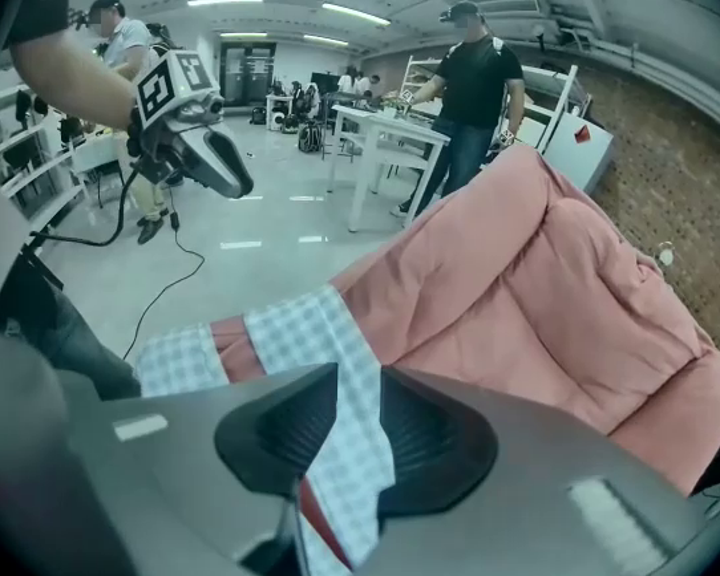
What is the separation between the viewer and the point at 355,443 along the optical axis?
18.9 centimetres

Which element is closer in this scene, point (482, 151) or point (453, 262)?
point (453, 262)

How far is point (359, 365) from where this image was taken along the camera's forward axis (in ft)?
0.722

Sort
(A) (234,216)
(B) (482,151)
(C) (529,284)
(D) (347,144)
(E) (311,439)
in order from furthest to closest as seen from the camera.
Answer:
(D) (347,144), (A) (234,216), (B) (482,151), (C) (529,284), (E) (311,439)

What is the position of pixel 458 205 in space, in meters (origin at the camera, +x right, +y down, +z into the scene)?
(0.147, -0.121, 0.261)

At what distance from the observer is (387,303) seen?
28.0 cm

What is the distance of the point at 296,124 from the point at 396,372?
5034 mm

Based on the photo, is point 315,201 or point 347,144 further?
point 347,144

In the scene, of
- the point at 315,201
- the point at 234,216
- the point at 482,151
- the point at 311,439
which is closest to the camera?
the point at 311,439

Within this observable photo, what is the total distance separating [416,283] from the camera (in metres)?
0.285

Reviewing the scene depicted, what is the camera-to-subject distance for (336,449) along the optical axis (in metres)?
0.188

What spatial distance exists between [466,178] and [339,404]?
158.2 centimetres

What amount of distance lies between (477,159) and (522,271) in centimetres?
132.7

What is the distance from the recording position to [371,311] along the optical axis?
27.5 centimetres

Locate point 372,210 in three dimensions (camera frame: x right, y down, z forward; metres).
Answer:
(0.114, -0.704, 1.721)

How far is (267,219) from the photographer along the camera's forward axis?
1.344 metres

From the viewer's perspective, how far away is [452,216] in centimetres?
26.2

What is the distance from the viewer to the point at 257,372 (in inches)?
8.71

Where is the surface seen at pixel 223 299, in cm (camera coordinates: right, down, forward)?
(-66.3, 6.7, 87.4)

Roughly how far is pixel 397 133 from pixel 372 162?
0.751 ft

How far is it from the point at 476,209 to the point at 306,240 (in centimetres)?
116.9

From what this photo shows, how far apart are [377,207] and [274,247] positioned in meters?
1.063

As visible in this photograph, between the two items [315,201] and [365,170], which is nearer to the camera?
[365,170]
